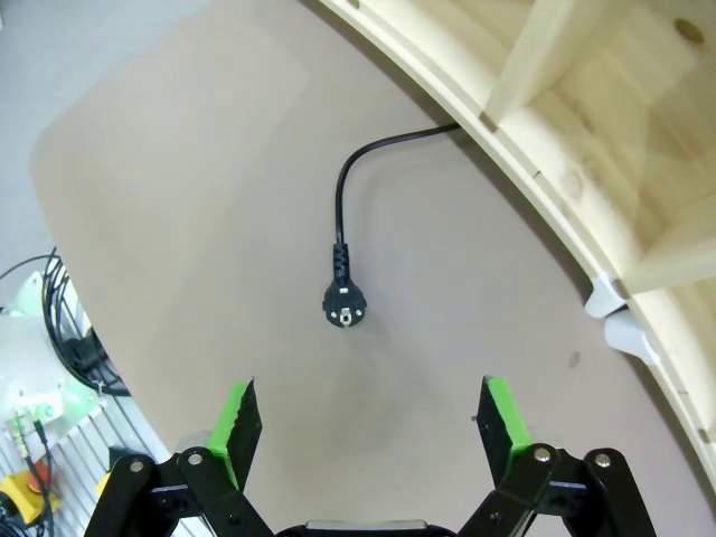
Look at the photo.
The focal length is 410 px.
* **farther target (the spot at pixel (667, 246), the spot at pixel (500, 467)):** spot at pixel (667, 246)
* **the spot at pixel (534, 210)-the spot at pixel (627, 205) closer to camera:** spot at pixel (627, 205)
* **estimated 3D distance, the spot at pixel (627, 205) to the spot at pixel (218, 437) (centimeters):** 36
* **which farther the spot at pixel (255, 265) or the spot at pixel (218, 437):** spot at pixel (255, 265)
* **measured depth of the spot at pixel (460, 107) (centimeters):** 33
